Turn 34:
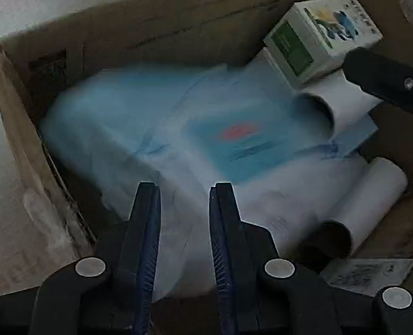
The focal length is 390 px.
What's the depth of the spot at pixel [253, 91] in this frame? 262 millimetres
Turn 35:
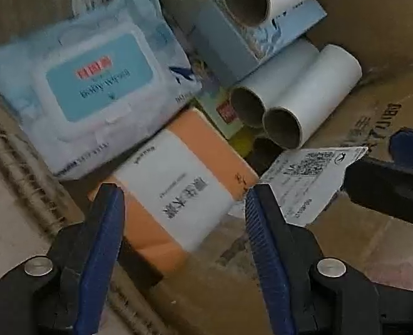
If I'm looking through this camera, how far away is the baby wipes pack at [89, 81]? 271 millimetres
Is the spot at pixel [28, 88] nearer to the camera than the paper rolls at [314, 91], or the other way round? the spot at pixel [28, 88]
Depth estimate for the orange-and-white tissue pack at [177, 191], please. 282 millimetres
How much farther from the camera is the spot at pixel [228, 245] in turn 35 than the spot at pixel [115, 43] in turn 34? 67 millimetres
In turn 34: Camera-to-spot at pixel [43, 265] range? 296 millimetres
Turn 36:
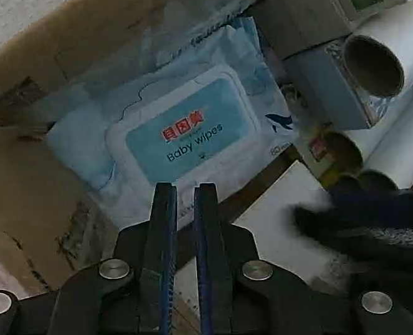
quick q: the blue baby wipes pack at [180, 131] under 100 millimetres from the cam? no
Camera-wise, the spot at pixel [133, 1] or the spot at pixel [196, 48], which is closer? the spot at pixel [133, 1]
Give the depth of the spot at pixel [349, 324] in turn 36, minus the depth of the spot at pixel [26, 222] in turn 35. -224 millimetres
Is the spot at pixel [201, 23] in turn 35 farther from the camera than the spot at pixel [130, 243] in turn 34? yes
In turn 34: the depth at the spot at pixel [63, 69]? 178 millimetres
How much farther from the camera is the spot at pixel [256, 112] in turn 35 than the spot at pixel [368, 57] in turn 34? 170 millimetres
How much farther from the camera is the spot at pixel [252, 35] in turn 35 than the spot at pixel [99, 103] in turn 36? 43 millimetres
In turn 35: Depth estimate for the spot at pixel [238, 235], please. 259 millimetres
